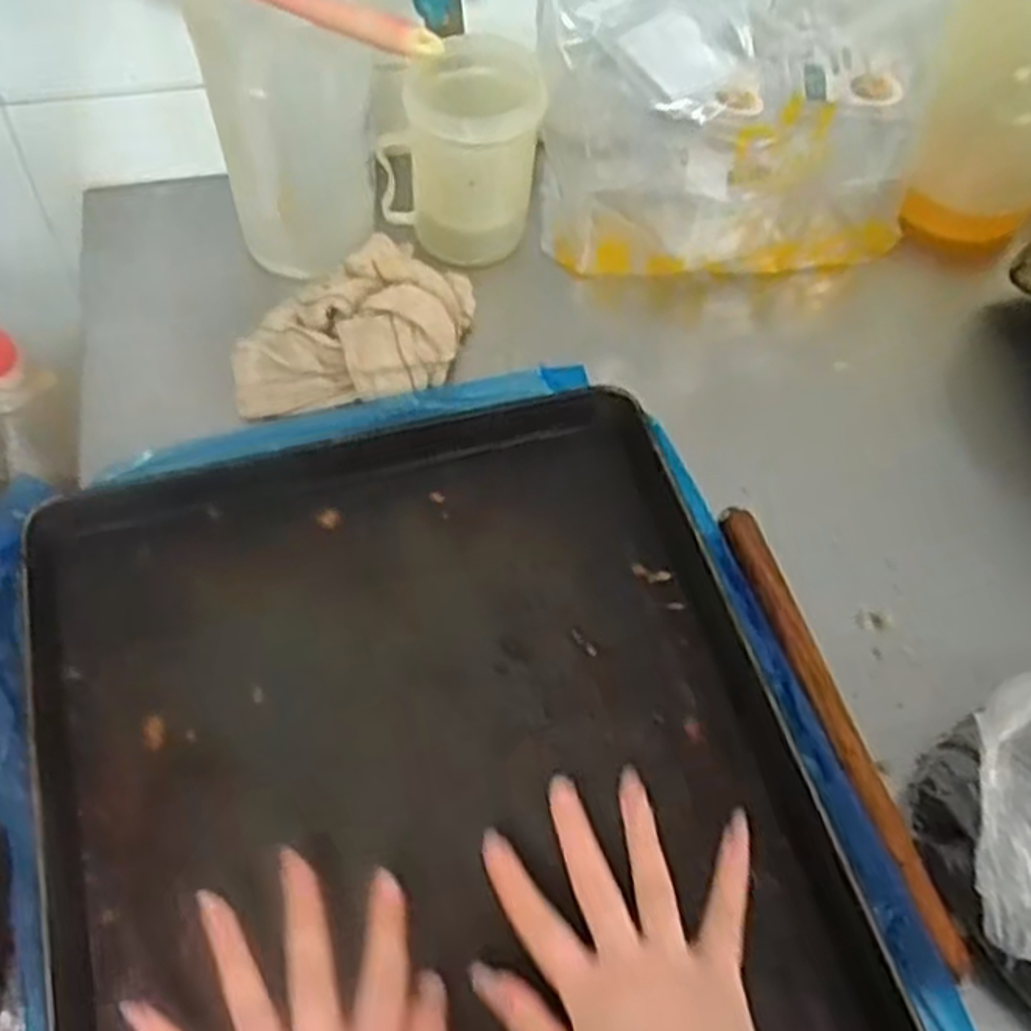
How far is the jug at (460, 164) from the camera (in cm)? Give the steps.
Edge pixels: (460, 35), (460, 267)
Actual size ≈ 17.3 cm
Size in pixels = 267 − 35 = 232 px
Focal length ≈ 1030 px
Distance from the camera = focal length × actual size ÷ size in pixels = 1030 × 17.3 ÷ 232 = 76.8 cm
